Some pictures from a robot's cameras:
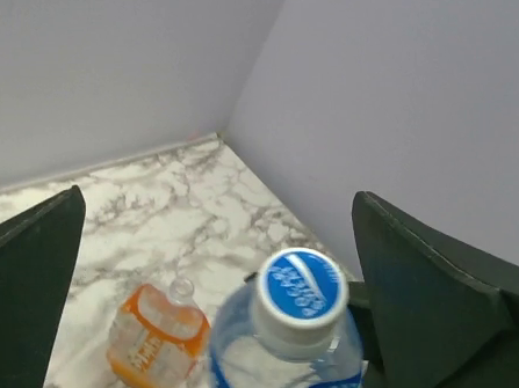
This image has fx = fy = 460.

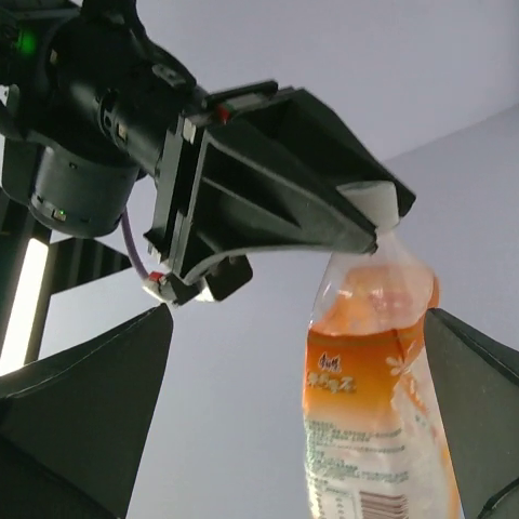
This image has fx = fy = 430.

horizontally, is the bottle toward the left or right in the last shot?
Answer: right
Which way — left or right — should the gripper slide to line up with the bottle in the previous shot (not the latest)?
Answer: left
